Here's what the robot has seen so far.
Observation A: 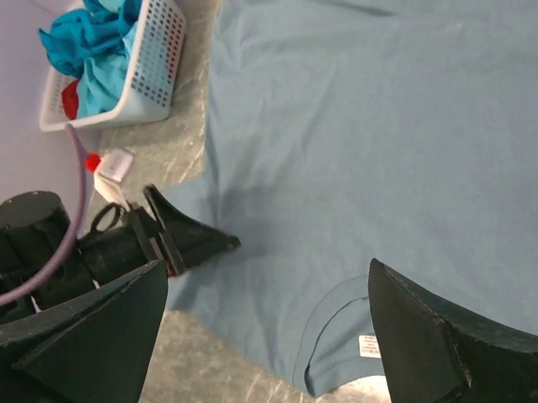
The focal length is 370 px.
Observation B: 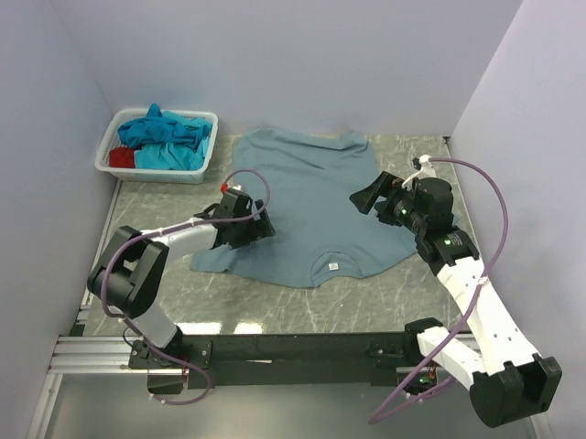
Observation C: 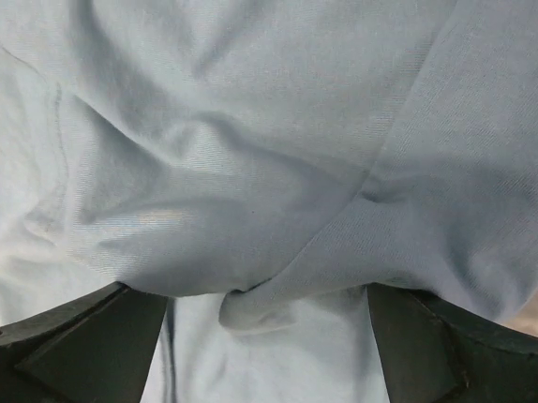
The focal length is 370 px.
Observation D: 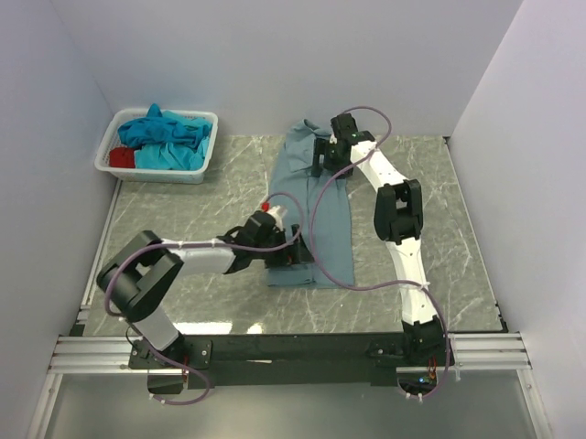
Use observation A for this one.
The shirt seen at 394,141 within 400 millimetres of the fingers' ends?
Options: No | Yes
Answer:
Yes
